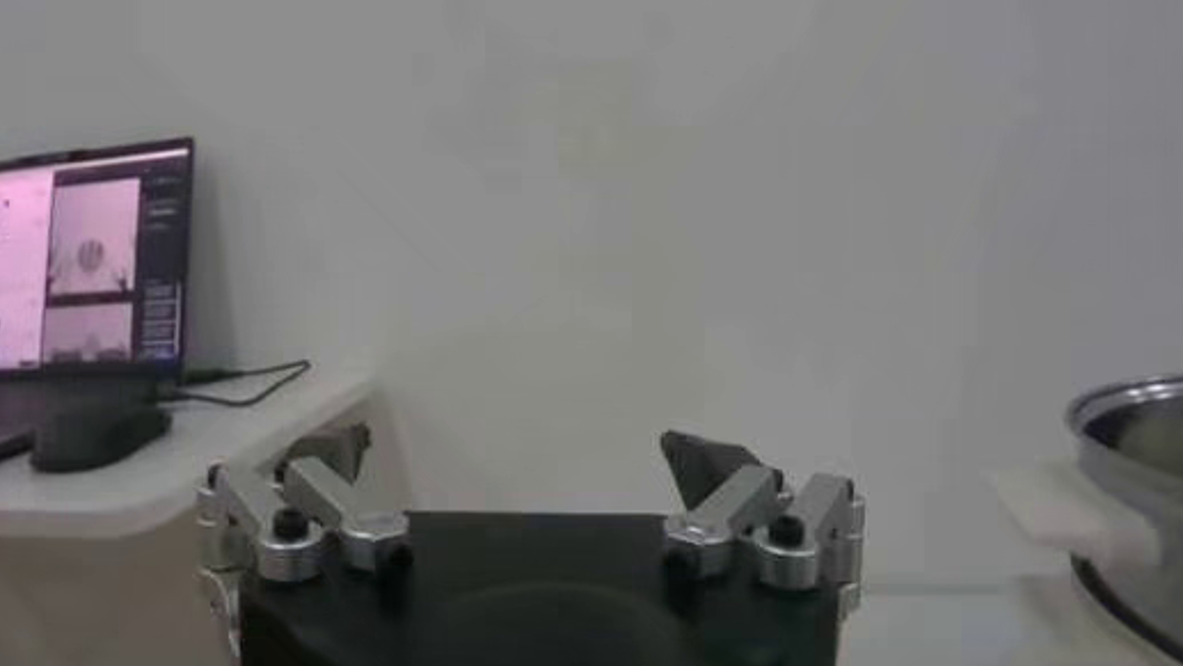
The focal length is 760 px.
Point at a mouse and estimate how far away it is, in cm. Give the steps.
Position in the image: (85, 435)
Edge pixels: (35, 445), (167, 428)
Size in pixels = √((167 - 35)² + (445 - 428)²) = 133 px
Physical size ≈ 8.9 cm
Depth = focal length · physical size / size in pixels = 760 · 8.9 / 133 = 50.9 cm
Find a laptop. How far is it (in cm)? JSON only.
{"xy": [44, 330], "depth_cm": 78.8}
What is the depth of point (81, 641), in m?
0.843
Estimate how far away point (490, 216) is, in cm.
71.4
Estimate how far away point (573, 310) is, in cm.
69.5
